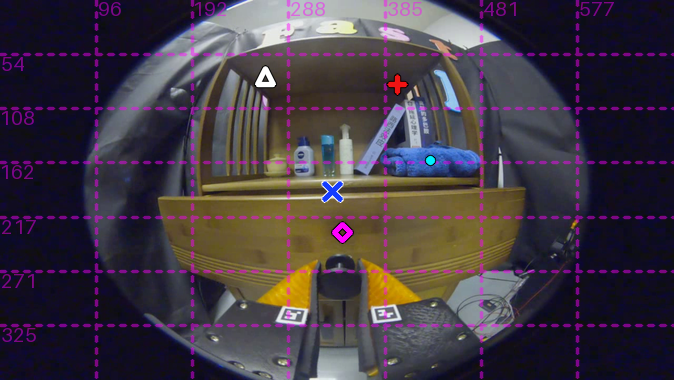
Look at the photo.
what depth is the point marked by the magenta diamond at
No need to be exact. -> 14 centimetres
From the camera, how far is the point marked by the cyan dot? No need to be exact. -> 27 centimetres
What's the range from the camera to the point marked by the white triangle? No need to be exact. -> 37 centimetres
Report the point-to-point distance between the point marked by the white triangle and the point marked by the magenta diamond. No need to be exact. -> 57 centimetres
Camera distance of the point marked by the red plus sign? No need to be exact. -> 45 centimetres
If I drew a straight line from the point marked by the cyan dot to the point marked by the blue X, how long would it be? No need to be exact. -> 18 centimetres
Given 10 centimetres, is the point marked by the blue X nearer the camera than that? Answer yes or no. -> no
